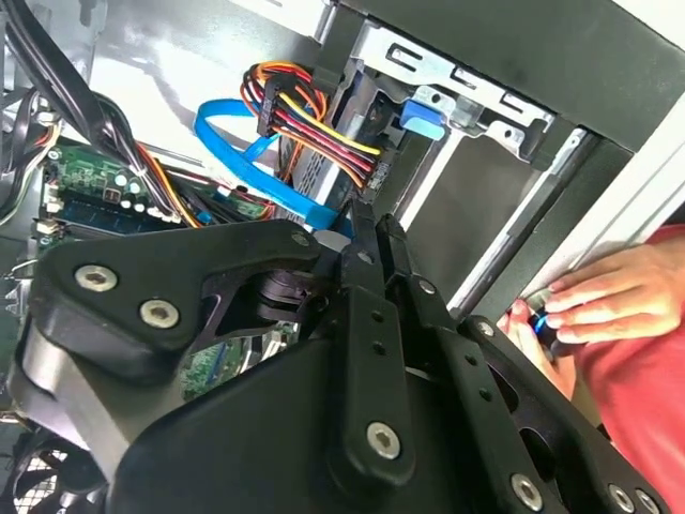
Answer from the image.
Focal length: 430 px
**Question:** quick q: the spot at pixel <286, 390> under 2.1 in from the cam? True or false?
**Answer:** False

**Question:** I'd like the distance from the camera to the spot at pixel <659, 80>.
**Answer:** 6.0 in

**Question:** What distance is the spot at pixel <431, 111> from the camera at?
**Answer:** 6.5 in

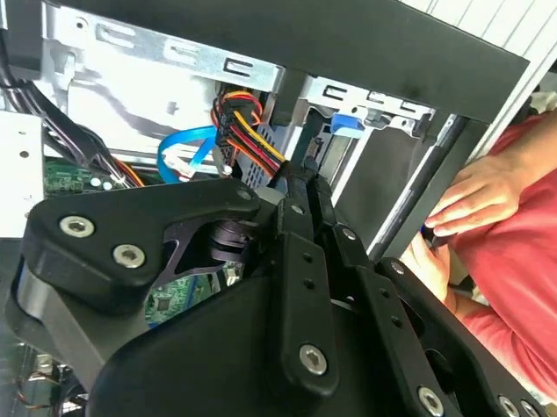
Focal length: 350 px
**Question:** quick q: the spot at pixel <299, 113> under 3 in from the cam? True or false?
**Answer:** False

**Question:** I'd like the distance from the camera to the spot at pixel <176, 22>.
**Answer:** 4.6 in

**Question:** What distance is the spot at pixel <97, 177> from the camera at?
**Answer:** 11.9 in

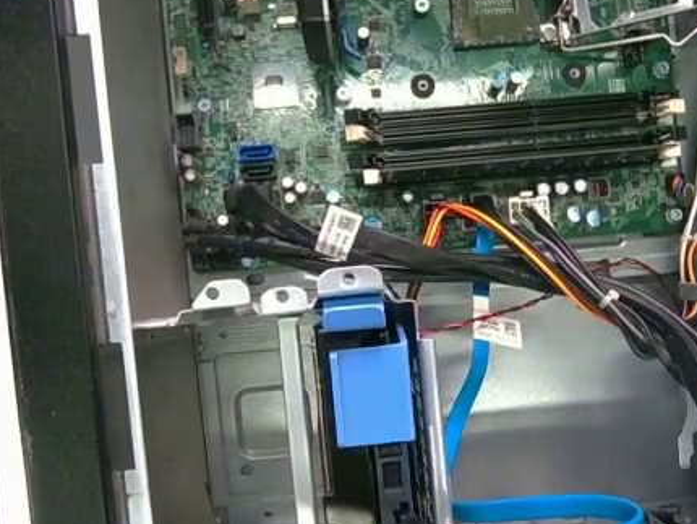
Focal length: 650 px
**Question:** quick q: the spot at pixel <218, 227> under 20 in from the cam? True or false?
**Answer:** True

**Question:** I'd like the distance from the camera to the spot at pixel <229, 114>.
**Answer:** 12.6 in

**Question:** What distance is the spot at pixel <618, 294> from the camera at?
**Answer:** 10.2 in

